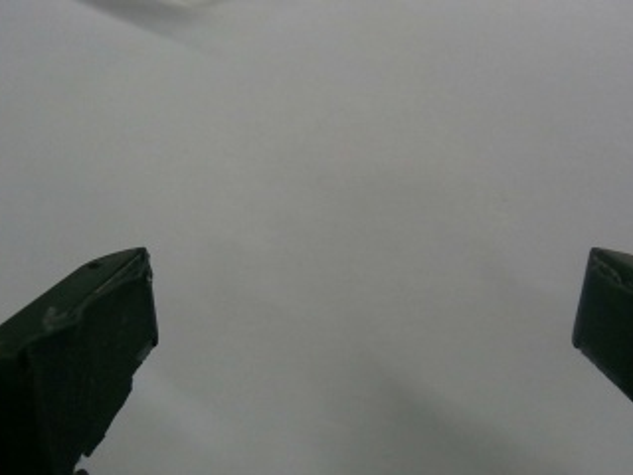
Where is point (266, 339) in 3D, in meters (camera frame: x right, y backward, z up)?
(-0.019, -0.160, -0.038)

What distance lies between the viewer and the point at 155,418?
0.480 feet

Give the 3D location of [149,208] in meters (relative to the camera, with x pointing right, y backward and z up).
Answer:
(-0.074, -0.192, 0.013)

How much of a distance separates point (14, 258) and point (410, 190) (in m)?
0.171

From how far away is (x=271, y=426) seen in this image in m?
0.144

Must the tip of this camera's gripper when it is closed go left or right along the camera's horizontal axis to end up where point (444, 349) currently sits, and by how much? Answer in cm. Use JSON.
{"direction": "right", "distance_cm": 3.6}

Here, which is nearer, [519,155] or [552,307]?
[552,307]

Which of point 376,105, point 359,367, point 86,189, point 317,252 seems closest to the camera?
point 359,367

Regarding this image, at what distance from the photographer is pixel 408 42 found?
253mm

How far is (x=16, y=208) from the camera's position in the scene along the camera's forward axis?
0.637 feet

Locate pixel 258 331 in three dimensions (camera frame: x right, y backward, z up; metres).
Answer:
(-0.022, -0.162, -0.035)

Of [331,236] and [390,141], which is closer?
[331,236]

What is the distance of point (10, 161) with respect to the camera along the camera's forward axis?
0.690 ft

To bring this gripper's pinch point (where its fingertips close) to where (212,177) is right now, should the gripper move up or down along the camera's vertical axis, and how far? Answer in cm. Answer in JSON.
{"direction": "up", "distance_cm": 3.4}

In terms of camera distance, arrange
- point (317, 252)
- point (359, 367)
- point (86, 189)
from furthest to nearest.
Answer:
point (86, 189), point (317, 252), point (359, 367)

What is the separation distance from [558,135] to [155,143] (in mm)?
199

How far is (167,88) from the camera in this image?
23.6cm

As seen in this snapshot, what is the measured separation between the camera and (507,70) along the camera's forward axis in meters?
0.236

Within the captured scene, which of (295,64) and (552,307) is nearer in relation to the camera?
(552,307)

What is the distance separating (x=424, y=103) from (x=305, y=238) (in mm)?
102

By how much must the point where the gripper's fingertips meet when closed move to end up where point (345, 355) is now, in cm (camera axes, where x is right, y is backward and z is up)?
(-0.1, -4.4, -3.6)

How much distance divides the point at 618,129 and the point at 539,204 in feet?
0.223

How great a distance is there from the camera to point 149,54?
253 millimetres

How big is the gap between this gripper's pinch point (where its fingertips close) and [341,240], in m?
0.069

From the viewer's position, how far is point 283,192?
195mm

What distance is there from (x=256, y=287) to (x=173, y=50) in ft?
0.545

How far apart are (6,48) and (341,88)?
0.205 metres
